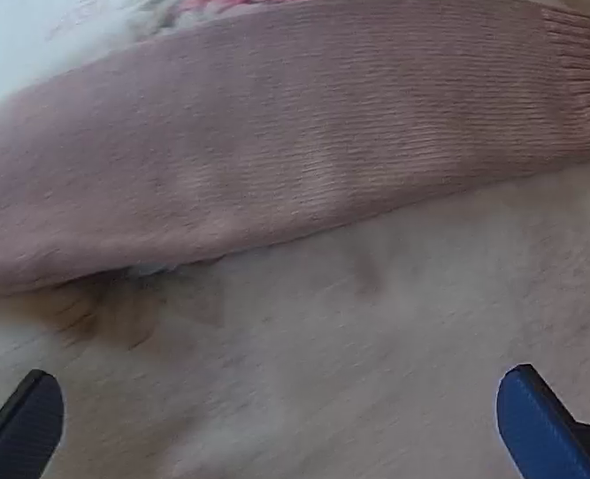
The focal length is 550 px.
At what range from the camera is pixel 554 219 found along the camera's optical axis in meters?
0.24

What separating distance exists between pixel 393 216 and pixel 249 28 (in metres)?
0.12

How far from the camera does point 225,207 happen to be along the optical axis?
256 mm

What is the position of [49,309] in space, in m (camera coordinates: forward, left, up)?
(0.239, 0.117, -0.035)

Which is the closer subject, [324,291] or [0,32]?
[324,291]

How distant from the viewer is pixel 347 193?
0.806ft

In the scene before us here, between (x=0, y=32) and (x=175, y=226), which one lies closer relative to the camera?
(x=175, y=226)

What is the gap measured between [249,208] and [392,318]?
83 millimetres

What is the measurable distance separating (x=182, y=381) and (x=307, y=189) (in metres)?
0.11

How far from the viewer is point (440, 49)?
0.26 metres

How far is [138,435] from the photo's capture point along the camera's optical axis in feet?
0.74

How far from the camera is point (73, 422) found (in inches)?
8.45

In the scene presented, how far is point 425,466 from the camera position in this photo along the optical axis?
0.703 feet

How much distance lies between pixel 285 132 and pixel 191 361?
118mm

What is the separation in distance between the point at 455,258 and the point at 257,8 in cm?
16.6

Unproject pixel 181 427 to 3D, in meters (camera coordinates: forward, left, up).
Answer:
(0.233, 0.051, -0.086)

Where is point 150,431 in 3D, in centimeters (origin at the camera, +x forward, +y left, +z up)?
(22.9, 6.5, -8.8)

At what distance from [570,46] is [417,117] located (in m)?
0.11

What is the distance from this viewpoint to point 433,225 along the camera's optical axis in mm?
239

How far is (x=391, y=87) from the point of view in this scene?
254 mm
